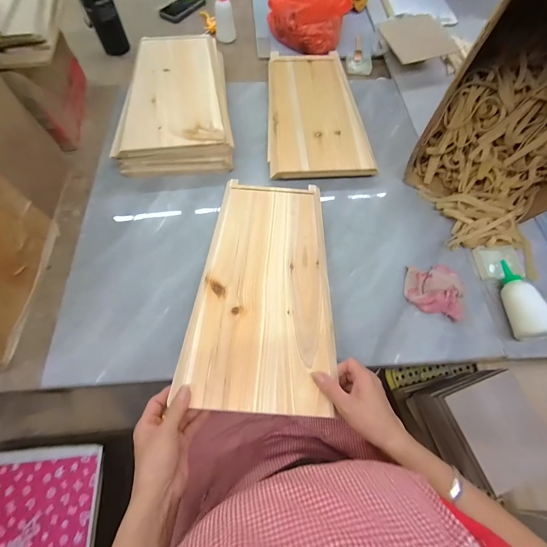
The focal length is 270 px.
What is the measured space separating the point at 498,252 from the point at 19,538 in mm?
1127

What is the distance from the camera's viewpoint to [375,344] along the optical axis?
0.491 m

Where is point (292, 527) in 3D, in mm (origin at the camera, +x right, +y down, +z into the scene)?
(15, 202, 219)

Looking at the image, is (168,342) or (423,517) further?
(168,342)

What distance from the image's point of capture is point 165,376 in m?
0.478

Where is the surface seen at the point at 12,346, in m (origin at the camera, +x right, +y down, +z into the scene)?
(-0.452, 0.126, 0.469)

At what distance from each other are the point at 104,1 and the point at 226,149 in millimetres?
600

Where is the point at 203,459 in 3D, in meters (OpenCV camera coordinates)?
(-0.122, 0.322, 0.476)

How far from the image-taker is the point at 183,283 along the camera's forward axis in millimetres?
539

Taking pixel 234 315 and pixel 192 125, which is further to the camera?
pixel 192 125

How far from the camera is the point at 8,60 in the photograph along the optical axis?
19.82 inches

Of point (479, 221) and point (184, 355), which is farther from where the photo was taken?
point (479, 221)

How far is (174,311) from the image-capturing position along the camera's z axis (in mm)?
514

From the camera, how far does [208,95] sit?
645mm

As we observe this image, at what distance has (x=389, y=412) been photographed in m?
0.371

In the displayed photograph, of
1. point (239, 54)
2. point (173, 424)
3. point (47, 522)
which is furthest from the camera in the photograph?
point (239, 54)

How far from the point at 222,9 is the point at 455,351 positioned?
1082 mm

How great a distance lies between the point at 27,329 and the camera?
0.484m

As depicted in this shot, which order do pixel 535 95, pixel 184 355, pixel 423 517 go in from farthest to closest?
pixel 535 95 > pixel 184 355 > pixel 423 517

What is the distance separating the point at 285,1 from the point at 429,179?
2.172 feet

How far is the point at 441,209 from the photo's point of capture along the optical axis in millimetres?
604

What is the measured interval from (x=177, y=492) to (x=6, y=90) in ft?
2.374

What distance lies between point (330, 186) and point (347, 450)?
521 mm
